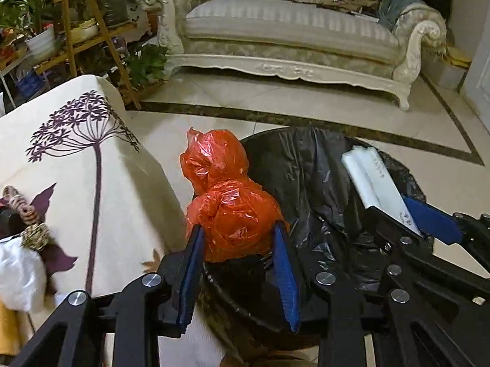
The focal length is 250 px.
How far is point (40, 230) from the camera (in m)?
0.134
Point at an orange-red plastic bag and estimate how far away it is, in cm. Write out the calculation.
Location: (214, 157)
Endpoints: (181, 167), (239, 142)
Span in pixels = sqrt((239 - 181)^2 + (167 - 142)^2) = 63 px
Actual span ≈ 3.7 cm
Depth = focal length * actual span / span in pixels = 250 * 3.7 / 63 = 14.7 cm
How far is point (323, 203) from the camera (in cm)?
30.9
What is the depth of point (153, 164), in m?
0.310
